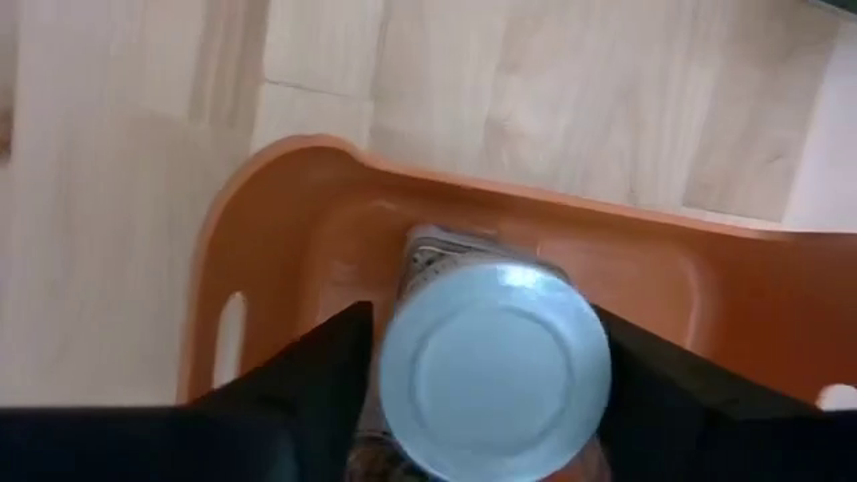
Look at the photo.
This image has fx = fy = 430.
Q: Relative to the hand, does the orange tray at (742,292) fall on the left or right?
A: Right, judging by the image.
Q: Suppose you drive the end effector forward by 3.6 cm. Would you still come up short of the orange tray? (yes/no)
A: yes
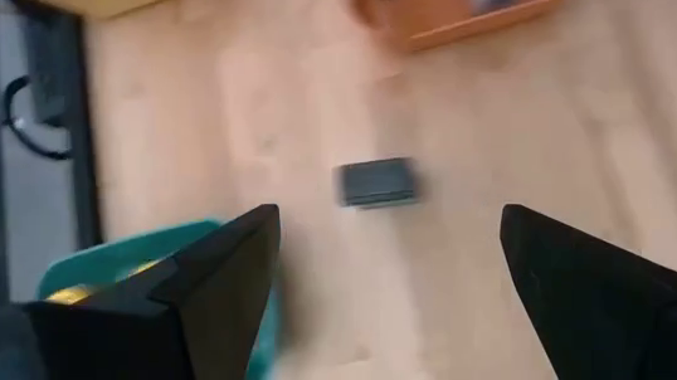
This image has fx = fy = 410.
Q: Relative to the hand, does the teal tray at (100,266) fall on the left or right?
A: Left, judging by the image.
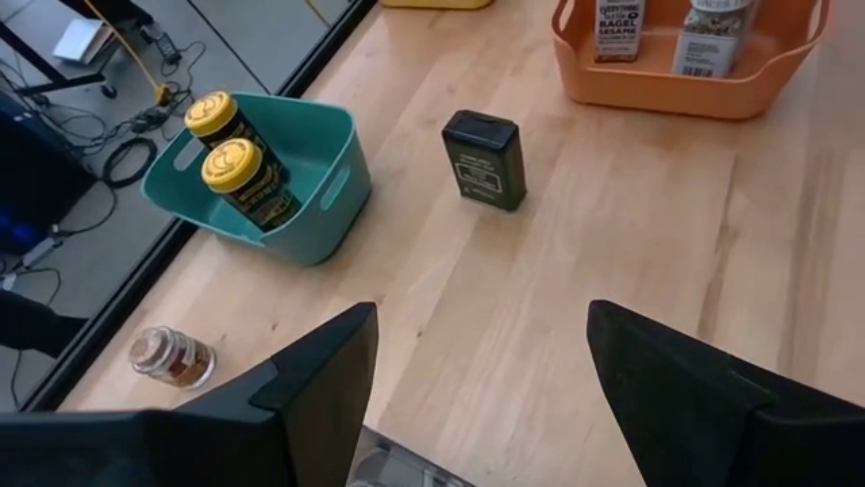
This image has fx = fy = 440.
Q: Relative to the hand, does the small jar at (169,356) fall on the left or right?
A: Left, judging by the image.
